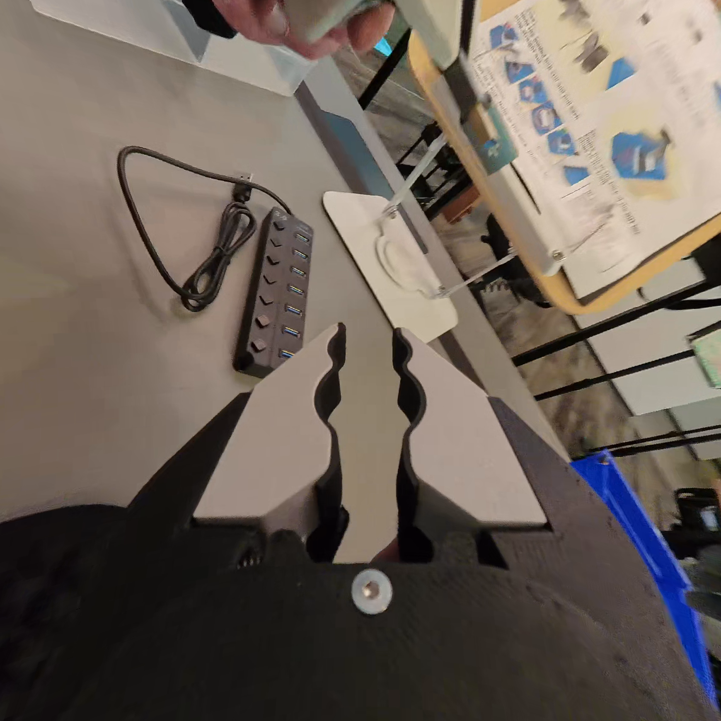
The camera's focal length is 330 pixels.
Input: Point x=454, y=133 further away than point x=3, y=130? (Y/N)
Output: Y
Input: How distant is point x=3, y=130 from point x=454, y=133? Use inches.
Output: 13.4 in
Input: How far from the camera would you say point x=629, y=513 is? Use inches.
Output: 16.5 in
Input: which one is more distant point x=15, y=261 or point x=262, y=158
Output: Point x=262, y=158
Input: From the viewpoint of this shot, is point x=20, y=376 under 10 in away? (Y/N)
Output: Y
